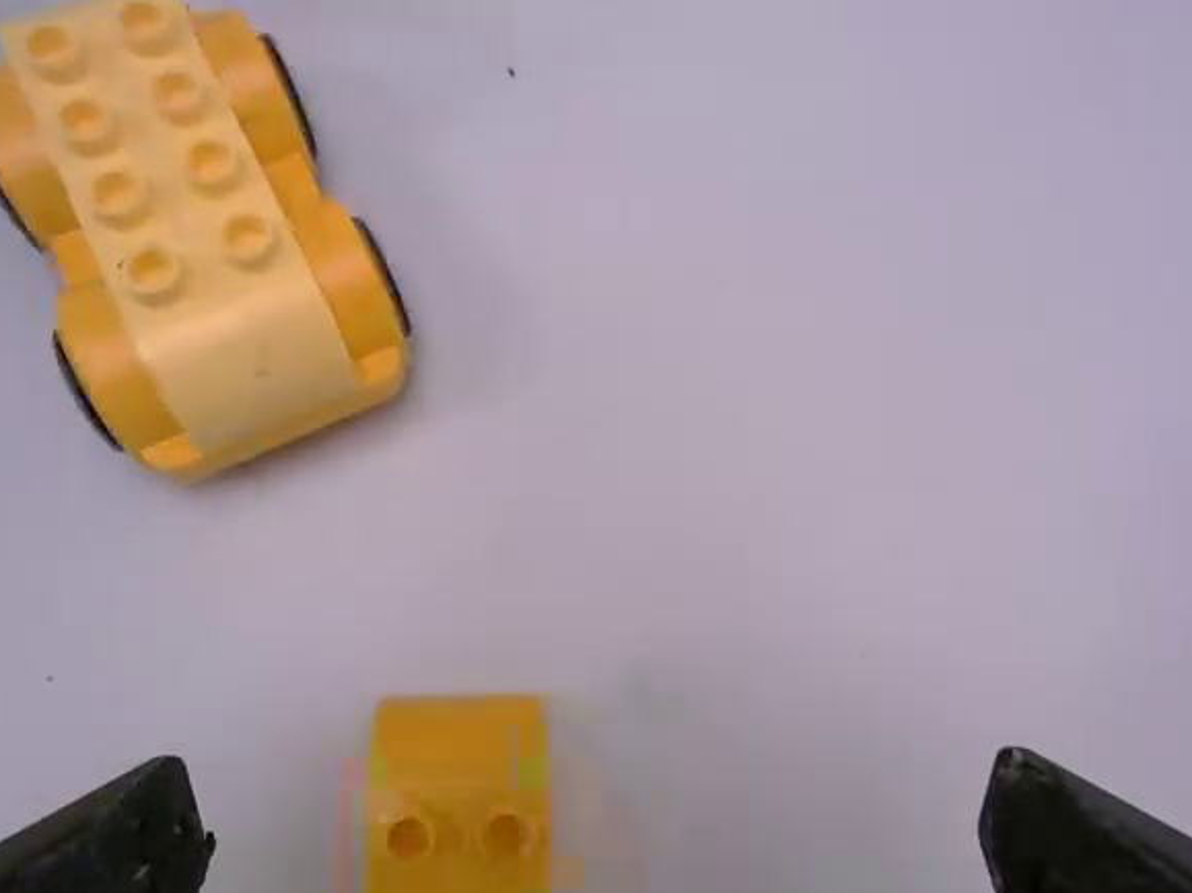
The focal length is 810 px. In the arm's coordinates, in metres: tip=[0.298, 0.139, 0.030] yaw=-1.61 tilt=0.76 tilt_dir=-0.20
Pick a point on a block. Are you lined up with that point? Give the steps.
Block: pixel (456, 836)
Spot straight below the gripper: (555, 783)
Error right in the image ~ -0.017 m
Error up in the image ~ -0.008 m
Image right, in the arm's axes = (cos(yaw), sin(yaw)) = (cos(-1.61), sin(-1.61)) = (-0.039, -0.999)
Image up, in the arm's axes = (-sin(yaw), cos(yaw)) = (0.999, -0.039)
Move = error right * image right + error up * image up = -0.017 * (-0.039, -0.999) + (-0.008) * (0.999, -0.039) = (-0.007, 0.017) m
Goal = tip + move = (0.298, 0.139) + (-0.007, 0.017) = (0.291, 0.156) m
Distance to move = sqrt((-0.007)**2 + 0.017**2) = 0.018 m
Lined up (within 0.02 m)? 0.018 < 0.02, so yes
